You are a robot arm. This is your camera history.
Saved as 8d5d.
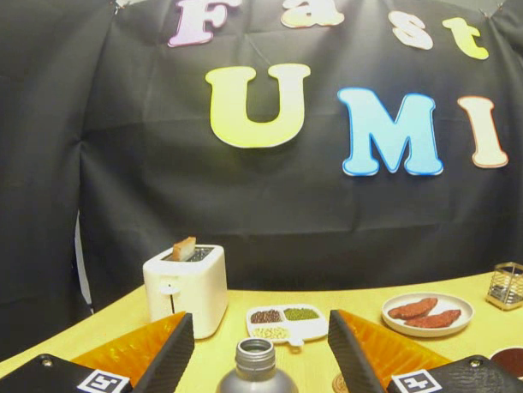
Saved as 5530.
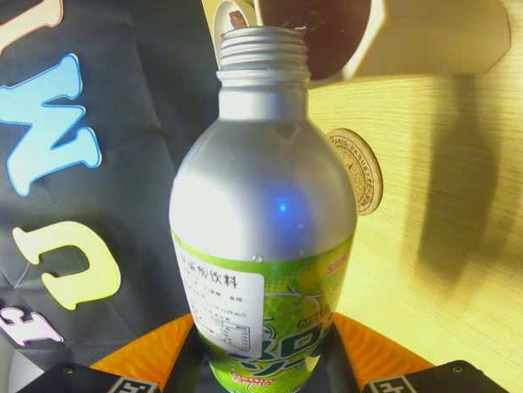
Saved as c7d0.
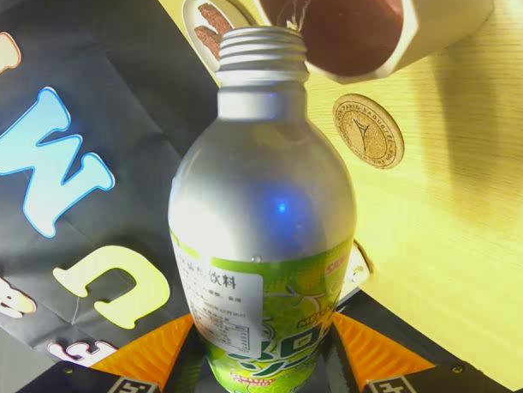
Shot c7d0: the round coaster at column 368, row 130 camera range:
0.235m.
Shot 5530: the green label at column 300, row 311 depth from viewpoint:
0.085m.
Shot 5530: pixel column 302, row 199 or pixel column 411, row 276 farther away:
Pixel column 411, row 276.
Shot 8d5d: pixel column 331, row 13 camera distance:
0.756m.
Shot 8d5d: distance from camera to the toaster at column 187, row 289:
0.387m.
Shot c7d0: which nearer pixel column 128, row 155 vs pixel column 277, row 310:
Pixel column 277, row 310.
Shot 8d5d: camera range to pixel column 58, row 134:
0.685m.
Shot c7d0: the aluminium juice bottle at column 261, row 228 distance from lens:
0.070m.
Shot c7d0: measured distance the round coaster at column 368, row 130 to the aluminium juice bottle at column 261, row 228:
0.206m.
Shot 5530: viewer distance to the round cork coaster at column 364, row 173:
0.254m.
